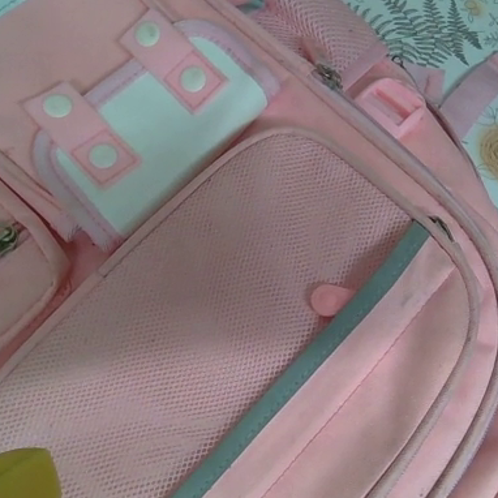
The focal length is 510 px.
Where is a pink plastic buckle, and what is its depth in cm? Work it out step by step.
Position in the image: (387, 99)
Edge pixels: (370, 84), (417, 124)
Size in pixels = sqrt((417 - 370)^2 + (124 - 84)^2) = 62 px
True size ≈ 3.2 cm
Depth = focal length * true size / size in pixels = 510 * 3.2 / 62 = 26.3 cm
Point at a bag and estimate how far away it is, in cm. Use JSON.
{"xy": [198, 254], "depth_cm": 22.3}
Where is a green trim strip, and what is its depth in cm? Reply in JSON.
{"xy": [300, 372], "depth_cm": 21.0}
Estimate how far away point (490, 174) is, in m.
0.339
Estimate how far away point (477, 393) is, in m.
0.229
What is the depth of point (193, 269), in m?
0.220
